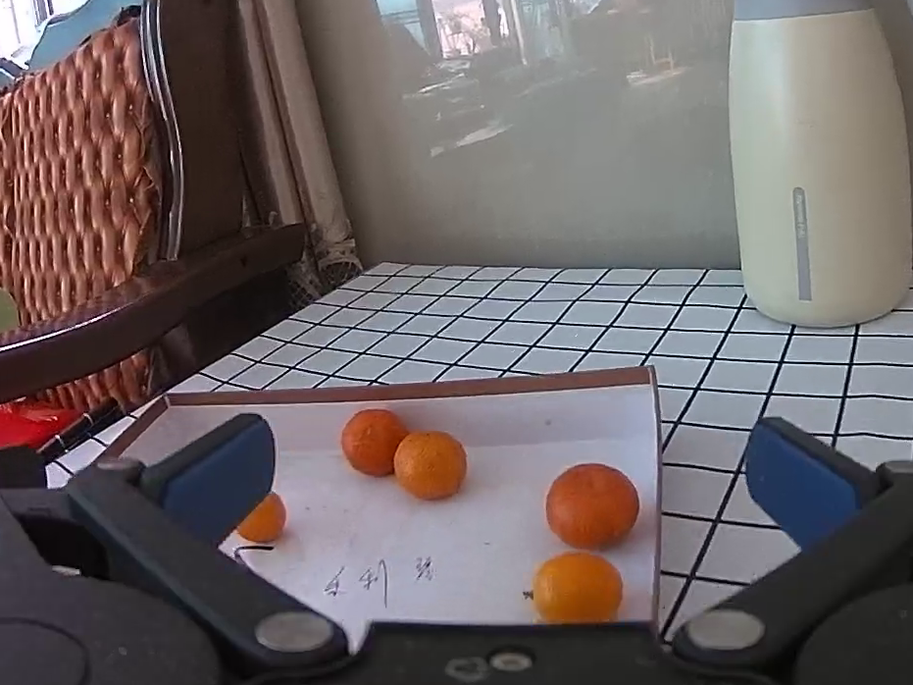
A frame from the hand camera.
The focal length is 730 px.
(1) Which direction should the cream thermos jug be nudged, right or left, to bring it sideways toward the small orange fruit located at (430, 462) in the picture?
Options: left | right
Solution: left
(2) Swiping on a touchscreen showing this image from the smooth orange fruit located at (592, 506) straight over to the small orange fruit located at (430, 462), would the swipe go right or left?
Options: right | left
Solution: left
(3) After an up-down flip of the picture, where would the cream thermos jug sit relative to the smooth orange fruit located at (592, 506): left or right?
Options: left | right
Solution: right
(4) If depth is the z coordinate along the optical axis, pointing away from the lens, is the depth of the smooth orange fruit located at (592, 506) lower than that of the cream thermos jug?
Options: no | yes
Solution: yes
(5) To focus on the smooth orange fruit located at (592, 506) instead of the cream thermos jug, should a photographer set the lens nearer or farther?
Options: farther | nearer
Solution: nearer
